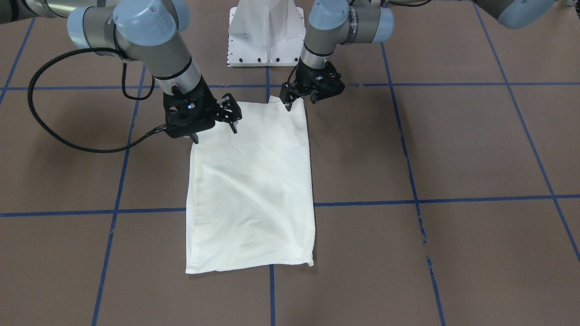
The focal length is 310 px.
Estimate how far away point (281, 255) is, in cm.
76.3
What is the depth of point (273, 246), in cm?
76.8
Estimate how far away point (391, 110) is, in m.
0.982
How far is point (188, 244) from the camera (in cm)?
77.8
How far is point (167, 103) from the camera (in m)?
0.558
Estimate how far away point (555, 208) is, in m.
0.875
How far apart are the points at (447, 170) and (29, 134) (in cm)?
119.9
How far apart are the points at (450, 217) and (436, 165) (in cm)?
15.7
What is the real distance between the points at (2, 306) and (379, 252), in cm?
88.6
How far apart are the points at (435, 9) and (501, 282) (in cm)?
97.4
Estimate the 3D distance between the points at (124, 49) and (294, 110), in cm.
51.9
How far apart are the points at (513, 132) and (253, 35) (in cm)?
87.9
